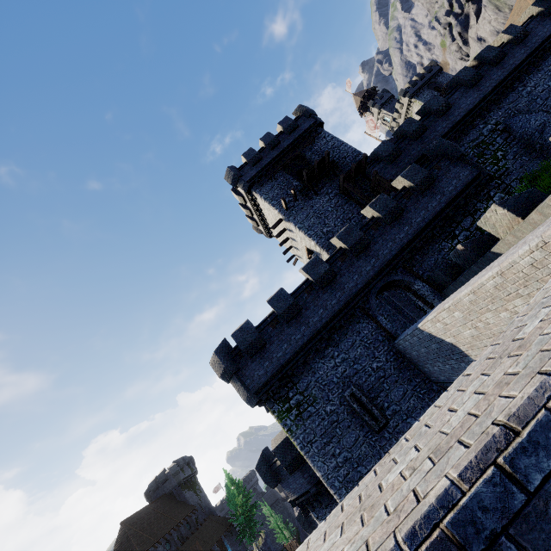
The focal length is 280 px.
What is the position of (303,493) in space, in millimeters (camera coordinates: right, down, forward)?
(1823, 14222, 17953)

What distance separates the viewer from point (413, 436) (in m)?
1.68

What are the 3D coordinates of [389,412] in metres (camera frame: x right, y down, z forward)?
(5.99, 7.21, 14.47)

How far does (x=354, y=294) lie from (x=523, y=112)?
70.2 ft

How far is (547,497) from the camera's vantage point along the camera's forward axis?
922mm

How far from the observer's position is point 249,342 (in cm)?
1641

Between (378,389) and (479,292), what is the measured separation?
10.9 meters

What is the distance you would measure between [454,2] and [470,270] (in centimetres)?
10849

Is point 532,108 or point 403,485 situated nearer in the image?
point 403,485

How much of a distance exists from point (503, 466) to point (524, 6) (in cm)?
6781

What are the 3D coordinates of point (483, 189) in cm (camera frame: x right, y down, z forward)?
(1327, -547, 1758)

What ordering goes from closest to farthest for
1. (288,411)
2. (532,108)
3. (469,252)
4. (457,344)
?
1. (457,344)
2. (469,252)
3. (288,411)
4. (532,108)

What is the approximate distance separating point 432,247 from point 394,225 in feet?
8.62

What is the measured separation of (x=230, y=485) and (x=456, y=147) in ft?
219

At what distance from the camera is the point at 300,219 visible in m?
25.1

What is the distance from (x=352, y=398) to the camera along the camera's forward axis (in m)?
14.9

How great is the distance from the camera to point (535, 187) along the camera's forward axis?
52.6ft

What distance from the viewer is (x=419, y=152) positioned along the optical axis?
872 inches

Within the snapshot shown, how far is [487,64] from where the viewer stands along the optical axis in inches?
934

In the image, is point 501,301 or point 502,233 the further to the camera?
point 502,233

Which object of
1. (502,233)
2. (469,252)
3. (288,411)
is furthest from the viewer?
(288,411)

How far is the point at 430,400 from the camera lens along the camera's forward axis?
561 inches

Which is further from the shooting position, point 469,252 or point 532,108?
point 532,108
